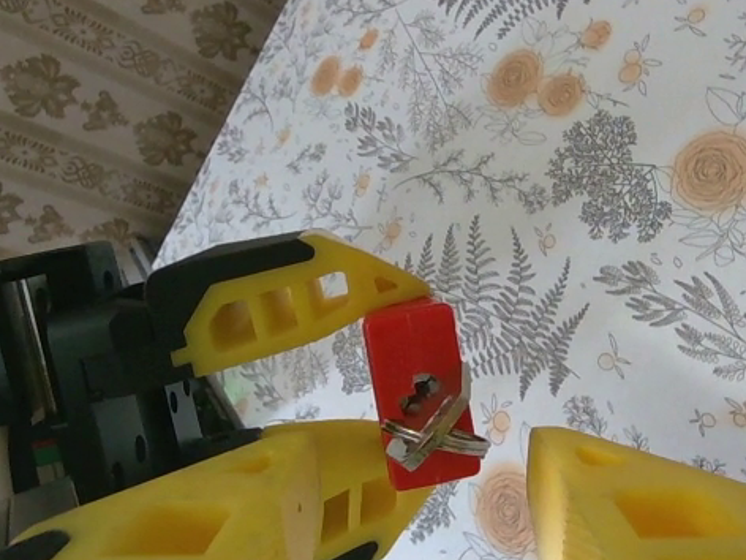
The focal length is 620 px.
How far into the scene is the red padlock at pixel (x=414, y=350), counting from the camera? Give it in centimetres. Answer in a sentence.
The red padlock at pixel (x=414, y=350) lies at roughly 13.6 centimeters from the camera.
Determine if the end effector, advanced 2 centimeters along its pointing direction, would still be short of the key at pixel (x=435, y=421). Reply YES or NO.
YES
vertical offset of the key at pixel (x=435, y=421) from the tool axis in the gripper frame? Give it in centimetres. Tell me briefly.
The gripper should go 2.3 centimeters down.
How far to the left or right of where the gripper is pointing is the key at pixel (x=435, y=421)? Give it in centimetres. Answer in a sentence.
With respect to the gripper tips, the lateral displacement of the key at pixel (x=435, y=421) is 0.3 centimeters right.
